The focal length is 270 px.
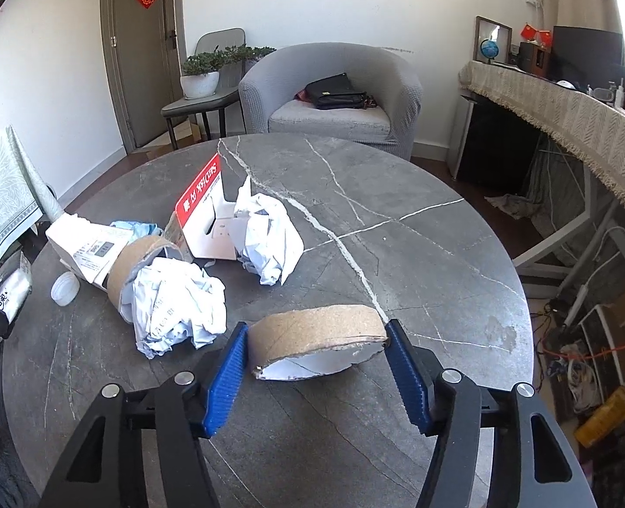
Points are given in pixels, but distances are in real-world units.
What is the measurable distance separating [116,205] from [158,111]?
2567 mm

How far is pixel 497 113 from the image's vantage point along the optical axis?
96.9 cm

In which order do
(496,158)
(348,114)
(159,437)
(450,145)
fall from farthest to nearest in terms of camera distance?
(450,145), (496,158), (348,114), (159,437)

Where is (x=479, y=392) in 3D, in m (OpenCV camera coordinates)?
(0.050, 0.042, 0.061)

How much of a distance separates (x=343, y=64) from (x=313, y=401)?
148.7 cm

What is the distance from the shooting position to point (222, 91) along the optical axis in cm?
120.9

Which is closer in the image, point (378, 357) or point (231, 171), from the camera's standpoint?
point (378, 357)

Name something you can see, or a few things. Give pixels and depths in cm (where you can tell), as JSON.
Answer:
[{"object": "grey armchair", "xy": [340, 91], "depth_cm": 106.5}, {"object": "white box", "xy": [87, 248], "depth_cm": 14.1}, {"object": "table", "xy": [427, 244], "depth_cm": 18.9}, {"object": "white cap", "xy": [66, 288]}, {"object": "flat cardboard tape ring", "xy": [318, 336]}, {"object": "fringed cloth", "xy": [580, 108]}]

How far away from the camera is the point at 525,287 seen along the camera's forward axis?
75.8cm

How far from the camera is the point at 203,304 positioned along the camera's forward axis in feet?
0.41

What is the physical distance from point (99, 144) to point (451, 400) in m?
2.53

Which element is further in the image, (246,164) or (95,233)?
(246,164)

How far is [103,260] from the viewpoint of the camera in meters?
0.14

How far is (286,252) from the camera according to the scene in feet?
0.49

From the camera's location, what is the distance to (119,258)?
0.13m

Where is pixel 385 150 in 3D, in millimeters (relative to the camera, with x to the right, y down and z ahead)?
(283, -404, 961)

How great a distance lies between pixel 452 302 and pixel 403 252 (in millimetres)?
52

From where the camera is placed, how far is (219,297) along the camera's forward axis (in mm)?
134
